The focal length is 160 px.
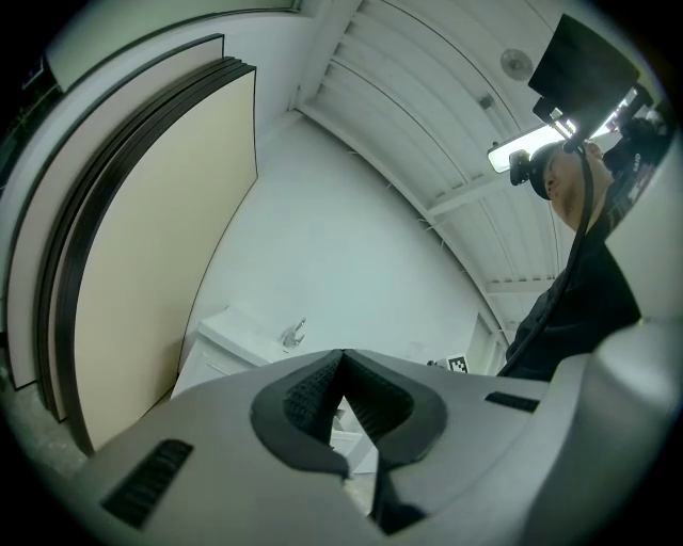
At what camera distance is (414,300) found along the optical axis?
1787mm

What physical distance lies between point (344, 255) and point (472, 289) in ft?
8.502

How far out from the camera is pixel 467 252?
2094 mm

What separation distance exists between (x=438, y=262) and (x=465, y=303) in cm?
103.7

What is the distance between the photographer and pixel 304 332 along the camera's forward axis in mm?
1256

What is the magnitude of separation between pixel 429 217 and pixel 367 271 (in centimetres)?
109.8

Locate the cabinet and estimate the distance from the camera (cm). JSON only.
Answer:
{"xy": [226, 340], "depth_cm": 61.5}

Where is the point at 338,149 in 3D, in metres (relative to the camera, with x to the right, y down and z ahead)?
(-0.033, -1.403, 1.583)

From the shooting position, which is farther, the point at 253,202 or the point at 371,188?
the point at 371,188

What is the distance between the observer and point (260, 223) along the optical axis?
1197 millimetres

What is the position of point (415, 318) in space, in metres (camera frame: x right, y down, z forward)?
(0.870, 0.538, 1.775)

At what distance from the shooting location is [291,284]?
1.257m

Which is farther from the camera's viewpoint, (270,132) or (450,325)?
(450,325)

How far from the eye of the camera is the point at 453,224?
190.8 cm

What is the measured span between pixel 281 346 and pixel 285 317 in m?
0.223

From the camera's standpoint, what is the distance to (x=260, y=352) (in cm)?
74.0

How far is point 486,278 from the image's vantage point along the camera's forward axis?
233.2cm

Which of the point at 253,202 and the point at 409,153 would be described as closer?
the point at 253,202
